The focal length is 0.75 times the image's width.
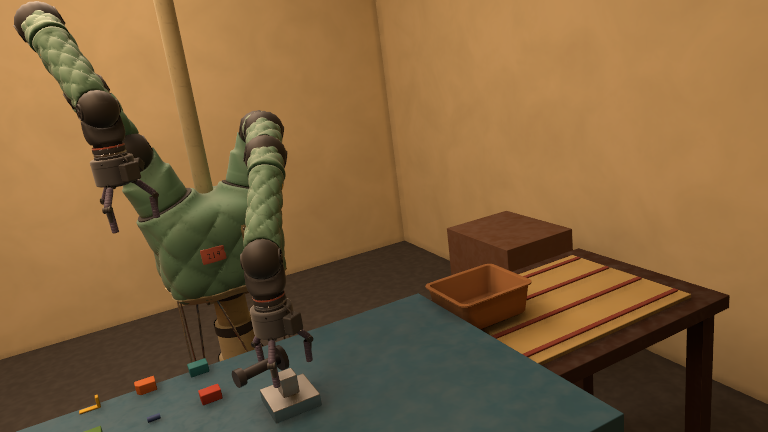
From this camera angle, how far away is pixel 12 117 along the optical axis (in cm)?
321.5

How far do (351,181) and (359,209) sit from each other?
8.89 inches

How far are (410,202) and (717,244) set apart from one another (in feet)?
7.850

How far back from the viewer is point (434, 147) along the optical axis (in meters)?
3.857

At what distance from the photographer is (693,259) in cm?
232.5

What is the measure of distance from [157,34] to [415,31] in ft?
5.208

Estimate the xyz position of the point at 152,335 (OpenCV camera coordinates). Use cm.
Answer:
(-138.9, 71.7, 346.9)

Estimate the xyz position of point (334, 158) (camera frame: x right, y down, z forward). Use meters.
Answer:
(-0.357, -0.414, 4.167)

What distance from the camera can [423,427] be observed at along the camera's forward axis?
1.081 m

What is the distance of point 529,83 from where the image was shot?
2.915 m

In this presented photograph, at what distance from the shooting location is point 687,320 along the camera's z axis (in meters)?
1.521

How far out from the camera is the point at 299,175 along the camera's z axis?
4066 millimetres

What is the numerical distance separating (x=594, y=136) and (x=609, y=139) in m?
0.085

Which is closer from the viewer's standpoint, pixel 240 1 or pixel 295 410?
pixel 295 410

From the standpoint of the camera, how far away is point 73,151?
3385 millimetres

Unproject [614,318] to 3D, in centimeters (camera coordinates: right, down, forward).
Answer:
(60.4, 26.9, 151.5)

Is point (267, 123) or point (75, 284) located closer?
point (267, 123)

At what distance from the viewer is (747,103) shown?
6.539 ft

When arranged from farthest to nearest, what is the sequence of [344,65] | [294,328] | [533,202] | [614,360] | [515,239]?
[344,65], [533,202], [515,239], [614,360], [294,328]

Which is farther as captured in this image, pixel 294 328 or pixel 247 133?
pixel 247 133

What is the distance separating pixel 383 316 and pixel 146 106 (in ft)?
8.587

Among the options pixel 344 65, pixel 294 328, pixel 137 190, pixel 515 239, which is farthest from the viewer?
pixel 344 65

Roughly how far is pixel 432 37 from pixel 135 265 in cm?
235.2
